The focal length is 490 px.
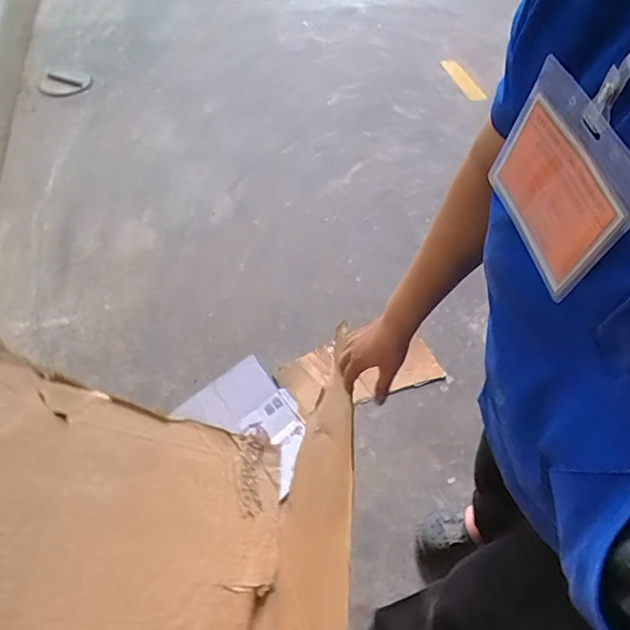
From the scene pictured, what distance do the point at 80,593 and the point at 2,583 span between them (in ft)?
0.408

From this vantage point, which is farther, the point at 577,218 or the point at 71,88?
the point at 71,88

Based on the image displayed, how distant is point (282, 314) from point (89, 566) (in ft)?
2.738

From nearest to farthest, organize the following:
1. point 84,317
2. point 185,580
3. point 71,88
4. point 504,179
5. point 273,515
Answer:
point 504,179 < point 185,580 < point 273,515 < point 84,317 < point 71,88

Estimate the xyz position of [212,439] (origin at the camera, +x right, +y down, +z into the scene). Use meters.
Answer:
(-0.241, 0.292, 1.173)

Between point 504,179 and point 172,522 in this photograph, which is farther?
point 172,522

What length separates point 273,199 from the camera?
1820 mm

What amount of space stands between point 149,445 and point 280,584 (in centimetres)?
44.3

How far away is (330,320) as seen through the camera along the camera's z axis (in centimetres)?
155.6

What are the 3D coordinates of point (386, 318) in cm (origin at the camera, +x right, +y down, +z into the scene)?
(8.7, 0.4, 60.2)

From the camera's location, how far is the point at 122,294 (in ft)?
5.249

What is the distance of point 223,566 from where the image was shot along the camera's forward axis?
3.436ft

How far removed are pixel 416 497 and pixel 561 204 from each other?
1.117m

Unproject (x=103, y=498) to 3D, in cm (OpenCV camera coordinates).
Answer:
(-40.0, 34.6, 95.2)

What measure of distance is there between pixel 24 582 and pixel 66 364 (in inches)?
27.51

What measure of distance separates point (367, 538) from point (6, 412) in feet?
2.696

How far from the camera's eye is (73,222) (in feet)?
5.706

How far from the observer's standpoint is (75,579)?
854mm

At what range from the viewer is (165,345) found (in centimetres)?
147.2

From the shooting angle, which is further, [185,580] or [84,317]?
[84,317]

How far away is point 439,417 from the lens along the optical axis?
1.371m

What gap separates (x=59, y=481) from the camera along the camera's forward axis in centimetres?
90.4

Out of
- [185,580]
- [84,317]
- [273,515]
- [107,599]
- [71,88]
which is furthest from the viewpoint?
[71,88]
